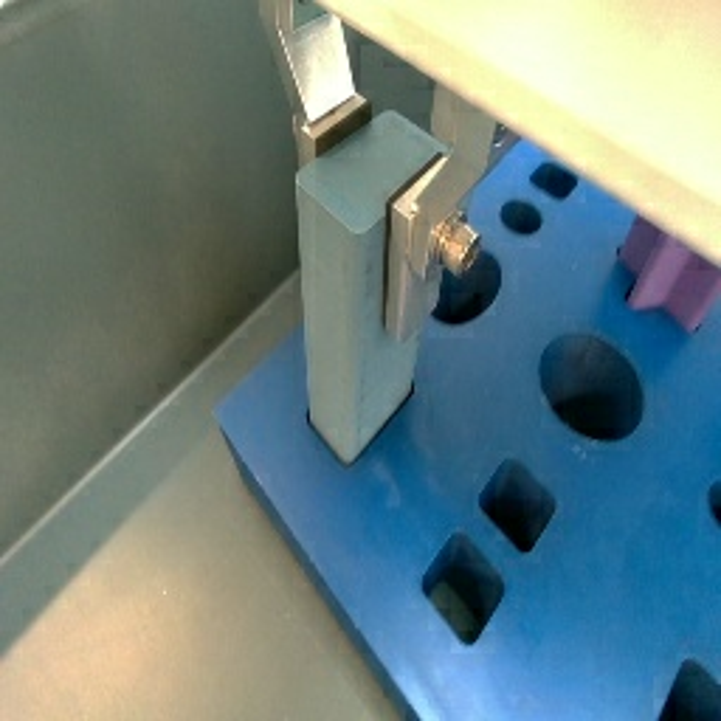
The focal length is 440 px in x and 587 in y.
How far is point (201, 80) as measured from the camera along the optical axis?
0.223m

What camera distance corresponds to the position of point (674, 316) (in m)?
0.202

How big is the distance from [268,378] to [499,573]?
113 mm

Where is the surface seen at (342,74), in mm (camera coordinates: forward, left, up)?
(127, 3, 62)

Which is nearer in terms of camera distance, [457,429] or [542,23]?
[542,23]

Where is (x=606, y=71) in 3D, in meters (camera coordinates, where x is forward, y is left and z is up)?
(0.064, -0.037, 0.032)

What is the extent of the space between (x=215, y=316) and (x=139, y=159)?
0.078 meters

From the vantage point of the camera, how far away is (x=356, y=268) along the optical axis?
120 mm

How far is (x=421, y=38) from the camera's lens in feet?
0.258

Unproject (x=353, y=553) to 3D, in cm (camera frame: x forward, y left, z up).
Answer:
(16.2, 0.0, -5.4)

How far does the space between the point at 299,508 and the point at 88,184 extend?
0.490ft

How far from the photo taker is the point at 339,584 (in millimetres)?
158

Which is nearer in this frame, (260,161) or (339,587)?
(339,587)

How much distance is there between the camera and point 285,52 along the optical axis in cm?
11.5

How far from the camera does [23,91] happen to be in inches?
6.99

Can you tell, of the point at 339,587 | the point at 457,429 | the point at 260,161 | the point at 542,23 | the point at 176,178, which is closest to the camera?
the point at 542,23

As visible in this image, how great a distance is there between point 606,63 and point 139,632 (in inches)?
9.05

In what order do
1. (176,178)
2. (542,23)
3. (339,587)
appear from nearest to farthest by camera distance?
(542,23) < (339,587) < (176,178)

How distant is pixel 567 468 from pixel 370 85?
0.225 metres

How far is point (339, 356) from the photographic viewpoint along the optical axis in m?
0.146

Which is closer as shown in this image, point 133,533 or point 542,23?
point 542,23

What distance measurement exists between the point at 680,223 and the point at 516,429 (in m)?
0.126

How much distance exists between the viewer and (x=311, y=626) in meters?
0.197
